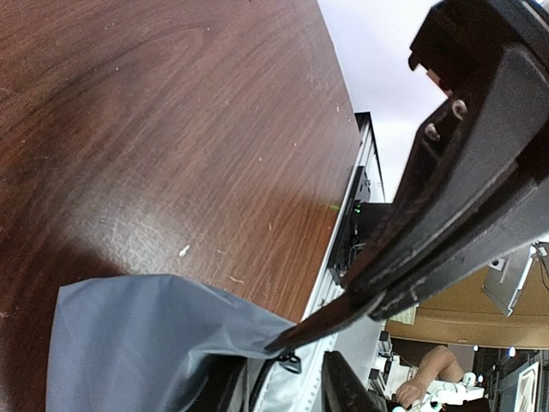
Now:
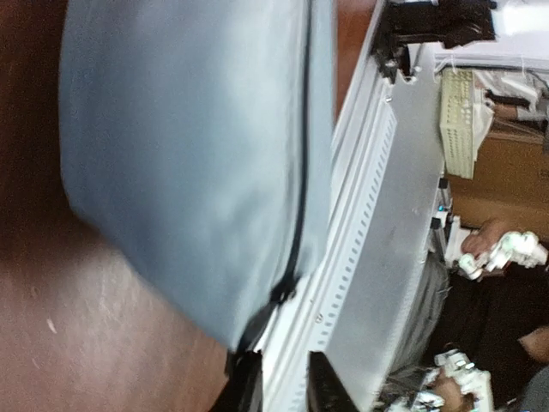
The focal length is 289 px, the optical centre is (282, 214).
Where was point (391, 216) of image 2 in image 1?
hidden
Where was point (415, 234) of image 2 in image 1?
hidden
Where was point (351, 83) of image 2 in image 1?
[304, 311]
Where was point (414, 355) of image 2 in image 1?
out of view
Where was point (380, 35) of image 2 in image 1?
[338, 247]
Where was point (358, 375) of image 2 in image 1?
out of view
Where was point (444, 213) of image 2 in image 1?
[384, 359]
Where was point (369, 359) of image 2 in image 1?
out of view
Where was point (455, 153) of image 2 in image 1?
hidden
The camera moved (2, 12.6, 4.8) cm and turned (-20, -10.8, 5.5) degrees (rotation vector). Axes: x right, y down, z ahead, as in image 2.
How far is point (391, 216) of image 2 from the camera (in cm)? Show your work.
Match in image 1: hidden, so can't triangulate
Depth ≈ 40.6 cm
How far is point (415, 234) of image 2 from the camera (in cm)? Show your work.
Match in image 1: hidden, so can't triangulate
Depth ≈ 54.3 cm
